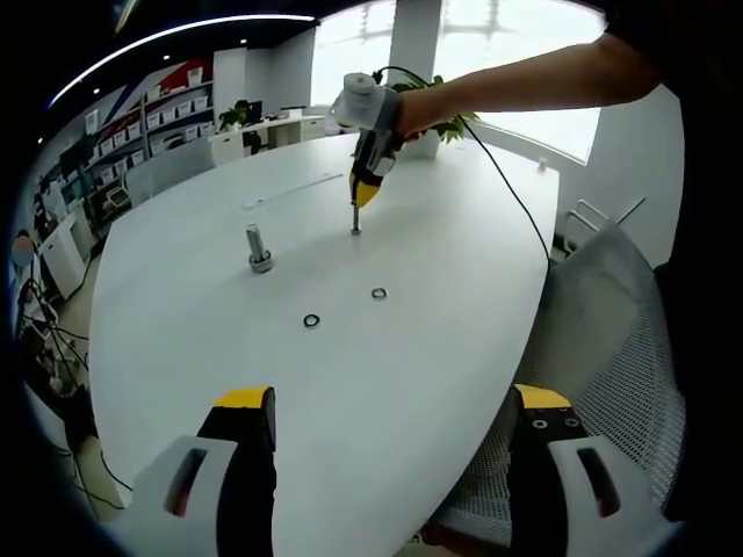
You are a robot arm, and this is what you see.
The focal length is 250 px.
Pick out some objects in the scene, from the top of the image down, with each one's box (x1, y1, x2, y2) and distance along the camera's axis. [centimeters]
- green potted plant: [390, 75, 479, 158]; 81.9 cm
- green potted plant: [218, 100, 248, 131]; 209.8 cm
- white desk: [215, 115, 324, 149]; 260.9 cm
- white cabinet: [301, 118, 325, 142]; 277.1 cm
- white cabinet: [209, 133, 244, 166]; 190.7 cm
- white desk: [89, 136, 547, 557]; 24.4 cm
- metal ring: [303, 313, 320, 328]; 26.5 cm

